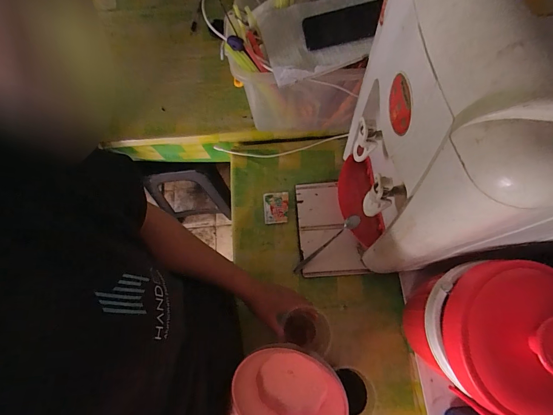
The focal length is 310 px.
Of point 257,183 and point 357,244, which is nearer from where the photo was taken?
point 357,244

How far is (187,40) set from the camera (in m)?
0.857

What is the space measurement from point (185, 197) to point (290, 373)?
1223 millimetres

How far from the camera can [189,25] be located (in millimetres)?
878

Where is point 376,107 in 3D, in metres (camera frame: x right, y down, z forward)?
(0.157, -0.156, 0.483)

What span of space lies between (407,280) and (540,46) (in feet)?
1.669

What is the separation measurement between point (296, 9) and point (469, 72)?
0.444 metres

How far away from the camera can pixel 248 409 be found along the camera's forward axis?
1.207ft

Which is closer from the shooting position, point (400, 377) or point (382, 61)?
point (382, 61)

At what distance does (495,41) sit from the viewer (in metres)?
0.224

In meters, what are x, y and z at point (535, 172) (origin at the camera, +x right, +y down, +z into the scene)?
(0.176, -0.024, 0.209)

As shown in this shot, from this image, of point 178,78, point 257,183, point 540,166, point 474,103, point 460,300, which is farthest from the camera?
point 178,78

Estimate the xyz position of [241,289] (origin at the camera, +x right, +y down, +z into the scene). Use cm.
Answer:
(-5.6, 13.0, 49.1)

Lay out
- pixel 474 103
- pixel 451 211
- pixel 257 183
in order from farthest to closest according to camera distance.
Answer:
1. pixel 257 183
2. pixel 451 211
3. pixel 474 103

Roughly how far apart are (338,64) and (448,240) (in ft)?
1.111

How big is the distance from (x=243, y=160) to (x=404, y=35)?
47.7 cm

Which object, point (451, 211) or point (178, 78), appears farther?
point (178, 78)

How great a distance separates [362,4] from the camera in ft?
1.797

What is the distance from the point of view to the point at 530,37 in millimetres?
216

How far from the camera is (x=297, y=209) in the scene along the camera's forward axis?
70.3cm

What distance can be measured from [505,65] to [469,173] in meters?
0.078

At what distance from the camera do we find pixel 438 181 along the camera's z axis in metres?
0.278

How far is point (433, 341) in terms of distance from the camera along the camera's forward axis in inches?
16.72
